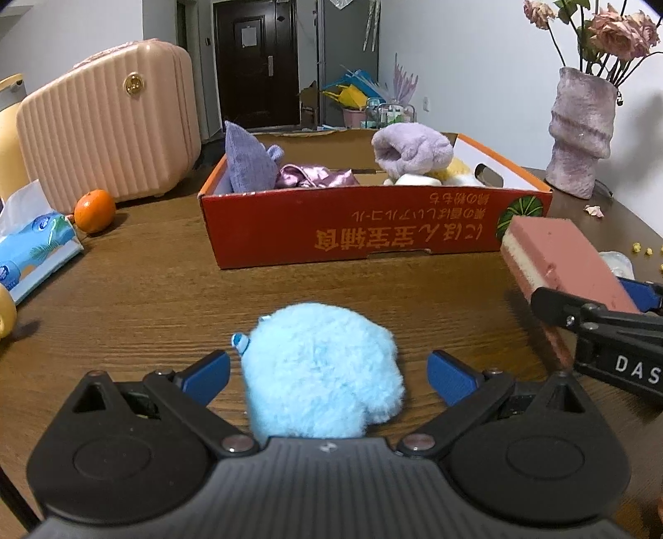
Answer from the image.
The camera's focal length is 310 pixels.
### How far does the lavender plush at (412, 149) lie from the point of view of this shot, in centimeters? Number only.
25.2

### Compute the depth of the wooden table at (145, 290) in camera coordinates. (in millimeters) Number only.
238

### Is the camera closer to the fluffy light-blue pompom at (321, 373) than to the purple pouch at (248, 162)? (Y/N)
Y.

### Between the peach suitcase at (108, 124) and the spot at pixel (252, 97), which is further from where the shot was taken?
spot at pixel (252, 97)

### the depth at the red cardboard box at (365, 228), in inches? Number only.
9.6

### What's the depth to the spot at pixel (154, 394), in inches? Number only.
3.0

